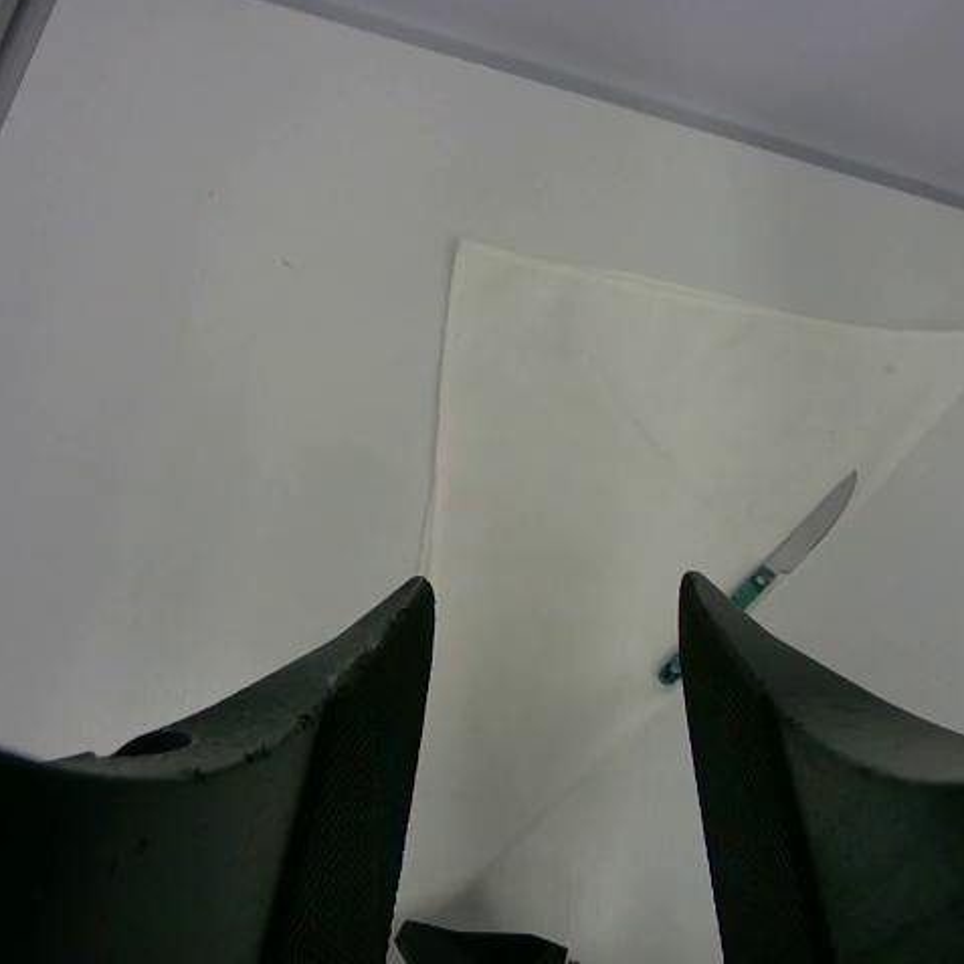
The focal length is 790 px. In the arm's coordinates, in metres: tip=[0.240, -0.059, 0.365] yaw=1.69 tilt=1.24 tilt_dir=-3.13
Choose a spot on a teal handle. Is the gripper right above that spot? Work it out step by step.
Teal handle: pixel (752, 589)
Going straight down, the gripper lands at: (391, 711)
Offset right in the image ≈ 0.246 m
Offset up in the image ≈ 0.085 m
Image right, in the arm's axes = (cos(yaw), sin(yaw)) = (cos(1.69), sin(1.69)) = (-0.119, 0.993)
Image up, in the arm's axes = (-sin(yaw), cos(yaw)) = (-0.993, -0.119)
Move = offset right × image right + offset up × image up = 0.246 × (-0.119, 0.993) + 0.085 × (-0.993, -0.119) = (-0.114, 0.234) m
Target = tip + move = (0.240, -0.059) + (-0.114, 0.234) = (0.126, 0.175) m
Distance to move = √((-0.114)² + 0.234²) = 0.260 m
Lined up (within 0.02 m)? 0.260 ≥ 0.02, so no
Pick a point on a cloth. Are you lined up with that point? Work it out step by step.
Cloth: pixel (643, 433)
Going straight down, the gripper lands at: (391, 711)
Offset right in the image ≈ 0.168 m
Offset up in the image ≈ 0.196 m
Image right, in the arm's axes = (cos(yaw), sin(yaw)) = (cos(1.69), sin(1.69)) = (-0.119, 0.993)
Image up, in the arm's axes = (-sin(yaw), cos(yaw)) = (-0.993, -0.119)
Move = offset right × image right + offset up × image up = 0.168 × (-0.119, 0.993) + 0.196 × (-0.993, -0.119) = (-0.215, 0.143) m
Target = tip + move = (0.240, -0.059) + (-0.215, 0.143) = (0.025, 0.084) m
Distance to move = √((-0.215)² + 0.143²) = 0.258 m
Lined up (within 0.02 m)? 0.258 ≥ 0.02, so no
